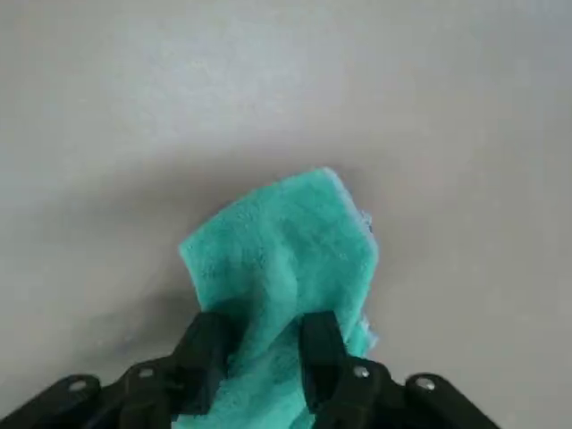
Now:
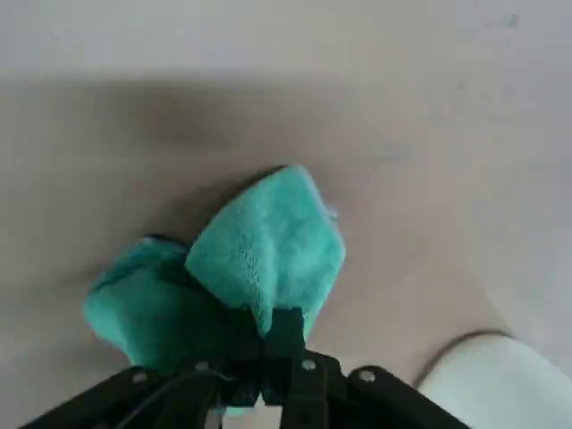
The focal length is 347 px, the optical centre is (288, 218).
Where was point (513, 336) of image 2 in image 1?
out of view
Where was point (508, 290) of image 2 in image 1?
out of view
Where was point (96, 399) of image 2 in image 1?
on the gripper
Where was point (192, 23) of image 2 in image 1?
out of view
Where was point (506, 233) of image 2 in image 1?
out of view
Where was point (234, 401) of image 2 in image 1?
on the gripper
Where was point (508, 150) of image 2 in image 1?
out of view
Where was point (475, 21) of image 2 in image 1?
out of view
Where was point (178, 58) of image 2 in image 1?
out of view
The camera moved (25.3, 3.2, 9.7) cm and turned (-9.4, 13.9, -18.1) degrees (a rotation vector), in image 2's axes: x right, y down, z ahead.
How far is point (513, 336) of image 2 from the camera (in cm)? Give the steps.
Match in image 1: out of view, so can't triangulate
Depth ≈ 34.6 cm
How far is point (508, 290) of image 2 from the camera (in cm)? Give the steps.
Match in image 1: out of view, so can't triangulate
Depth ≈ 31.0 cm
